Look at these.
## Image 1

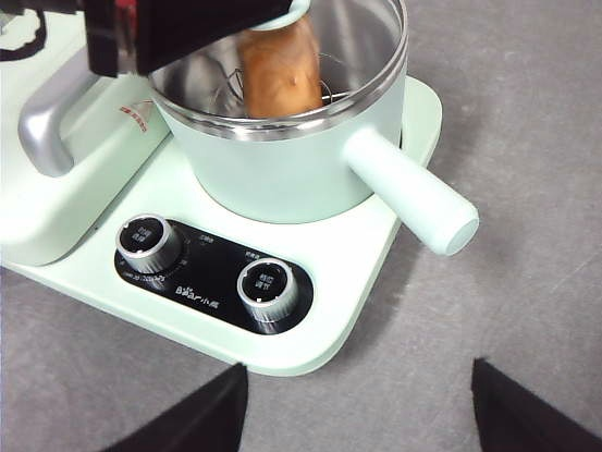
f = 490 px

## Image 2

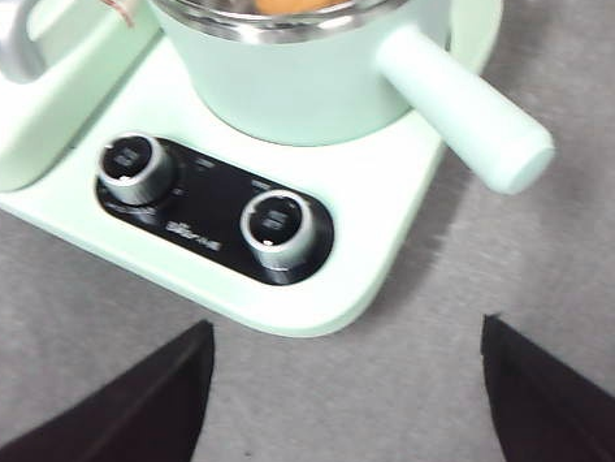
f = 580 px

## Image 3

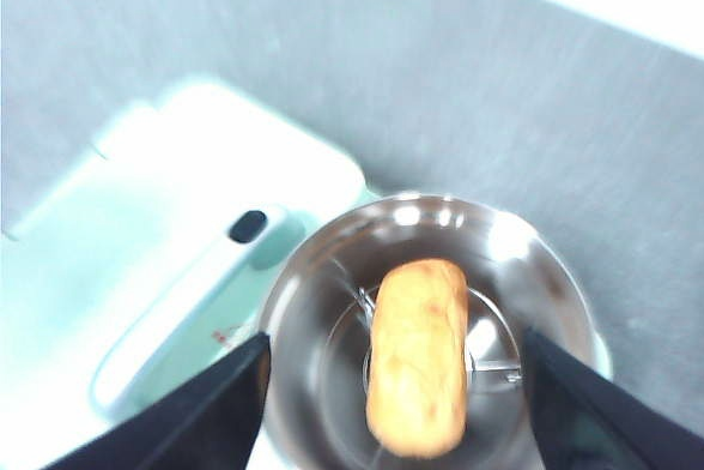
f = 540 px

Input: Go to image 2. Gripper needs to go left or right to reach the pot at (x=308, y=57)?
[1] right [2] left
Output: [2] left
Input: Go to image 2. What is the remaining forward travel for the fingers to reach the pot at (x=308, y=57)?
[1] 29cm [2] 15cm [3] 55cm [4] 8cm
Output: [2] 15cm
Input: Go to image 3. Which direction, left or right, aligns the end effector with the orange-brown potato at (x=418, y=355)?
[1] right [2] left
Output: [1] right
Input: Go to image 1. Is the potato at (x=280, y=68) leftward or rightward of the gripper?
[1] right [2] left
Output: [2] left
